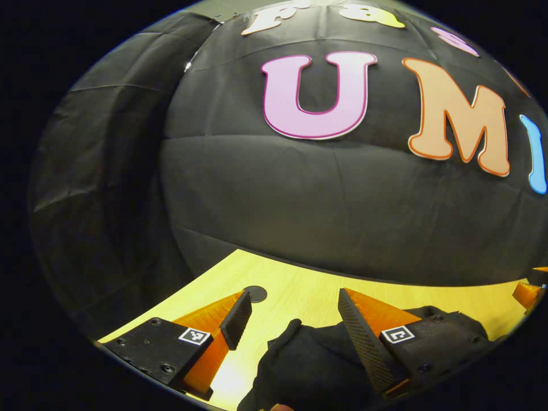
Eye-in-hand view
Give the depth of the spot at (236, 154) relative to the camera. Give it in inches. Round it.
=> 16 in
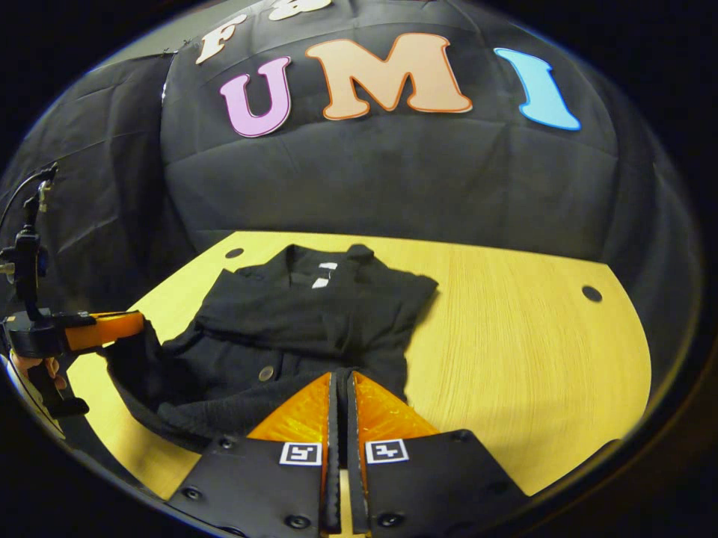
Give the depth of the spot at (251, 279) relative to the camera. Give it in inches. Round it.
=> 16 in
